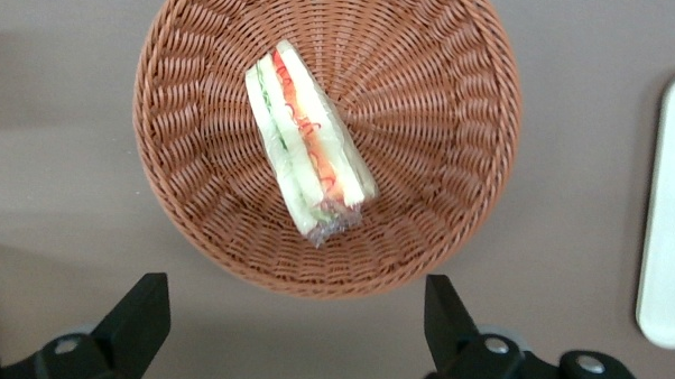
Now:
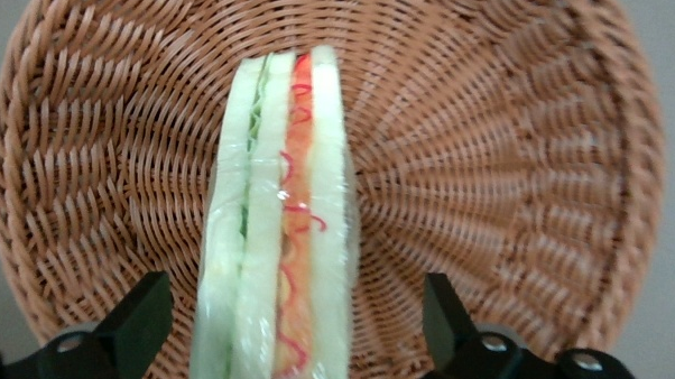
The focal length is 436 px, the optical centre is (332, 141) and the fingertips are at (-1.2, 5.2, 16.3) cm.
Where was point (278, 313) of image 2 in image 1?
[316, 171]
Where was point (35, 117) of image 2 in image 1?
[163, 155]
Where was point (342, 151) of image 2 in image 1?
[315, 88]
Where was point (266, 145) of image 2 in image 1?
[276, 105]
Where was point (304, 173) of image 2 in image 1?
[299, 107]
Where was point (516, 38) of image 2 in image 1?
[422, 4]
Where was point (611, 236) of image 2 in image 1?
[497, 109]
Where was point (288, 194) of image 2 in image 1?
[297, 121]
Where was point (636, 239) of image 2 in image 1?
[508, 103]
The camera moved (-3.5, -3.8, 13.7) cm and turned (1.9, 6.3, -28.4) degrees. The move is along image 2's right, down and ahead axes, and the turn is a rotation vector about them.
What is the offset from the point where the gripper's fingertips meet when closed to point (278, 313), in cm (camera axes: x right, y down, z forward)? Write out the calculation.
Match in image 1: (316, 171)
Lens distortion: small
Corrected for the turn = (316, 171) rotated by (-1.9, -6.3, 28.4) degrees = (253, 162)
Parallax in y = 162 - 313 = -151 px
Pixels from centre = 162 - 141 = 21 px
Depth = (focal length · move down - pixels from centre · move ahead) / parallax = (436 · (-3.8) - 21 · 13.7) / (-151) = (-1656.8 - 287.7) / (-151) = -1944.5 / (-151) = 12.9 cm
Right of the camera = (x - centre x) · depth / focal length = (278 - 332) · 12.9 / 436 = -1.6 cm
Down from the camera = (y - centre y) · depth / focal length = (313 - 141) · 12.9 / 436 = 5.1 cm
From the fingertips = (right, down, depth) - fingertips = (-1.6, 5.1, 12.9) - (-1.2, 5.2, 16.3) = (-0.4, -0.1, -3.4) cm
Would the fingertips close on that exact spot? maybe
